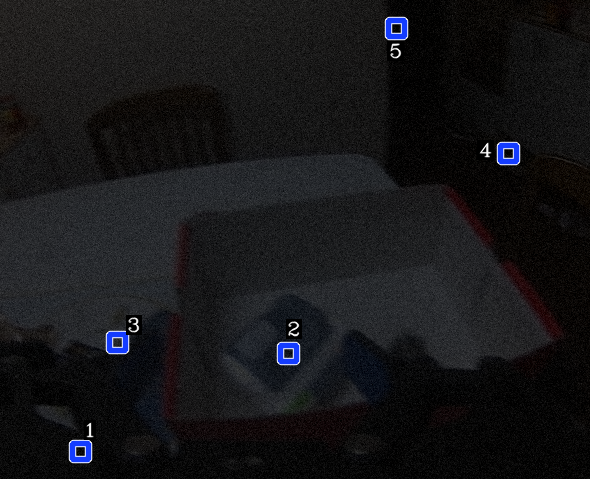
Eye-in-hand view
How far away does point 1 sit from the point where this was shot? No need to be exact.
5cm.

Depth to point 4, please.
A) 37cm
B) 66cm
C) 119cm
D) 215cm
D

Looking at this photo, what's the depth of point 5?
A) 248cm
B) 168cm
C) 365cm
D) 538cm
A

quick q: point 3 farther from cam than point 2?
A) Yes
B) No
A

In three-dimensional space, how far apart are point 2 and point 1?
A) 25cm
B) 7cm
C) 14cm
A

